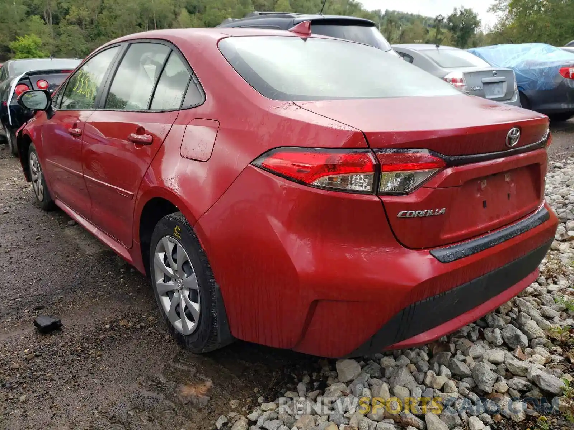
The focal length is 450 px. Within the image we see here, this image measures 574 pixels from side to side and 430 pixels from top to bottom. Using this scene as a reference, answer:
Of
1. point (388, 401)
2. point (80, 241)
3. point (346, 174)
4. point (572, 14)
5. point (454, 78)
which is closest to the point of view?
point (346, 174)

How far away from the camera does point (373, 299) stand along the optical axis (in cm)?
160

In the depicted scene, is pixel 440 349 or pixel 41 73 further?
pixel 41 73

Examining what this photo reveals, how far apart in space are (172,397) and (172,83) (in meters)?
1.56

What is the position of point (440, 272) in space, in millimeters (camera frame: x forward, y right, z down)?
(1636, 560, 211)

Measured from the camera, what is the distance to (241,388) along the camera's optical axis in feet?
6.89

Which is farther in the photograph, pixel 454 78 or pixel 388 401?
pixel 454 78

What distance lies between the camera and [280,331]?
1.77m

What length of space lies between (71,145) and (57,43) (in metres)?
81.7

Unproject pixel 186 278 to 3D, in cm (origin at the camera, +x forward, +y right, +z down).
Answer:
(215, -48, 31)

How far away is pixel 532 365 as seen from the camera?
6.68 ft

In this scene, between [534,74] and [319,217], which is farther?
[534,74]

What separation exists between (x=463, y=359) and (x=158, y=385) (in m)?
1.45

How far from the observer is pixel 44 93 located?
3.76 metres

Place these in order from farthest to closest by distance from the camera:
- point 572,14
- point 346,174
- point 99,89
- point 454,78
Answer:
1. point 572,14
2. point 454,78
3. point 99,89
4. point 346,174

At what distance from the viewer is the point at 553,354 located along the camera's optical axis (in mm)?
2176

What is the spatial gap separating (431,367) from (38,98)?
3609 millimetres

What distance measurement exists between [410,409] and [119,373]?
4.54 ft

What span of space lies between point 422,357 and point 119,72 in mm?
2470

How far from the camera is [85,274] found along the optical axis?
3.27 m

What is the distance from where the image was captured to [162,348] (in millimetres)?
2408

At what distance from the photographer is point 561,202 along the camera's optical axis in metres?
4.02

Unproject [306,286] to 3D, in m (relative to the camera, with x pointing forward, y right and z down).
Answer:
(1.61, 0.07, 0.25)
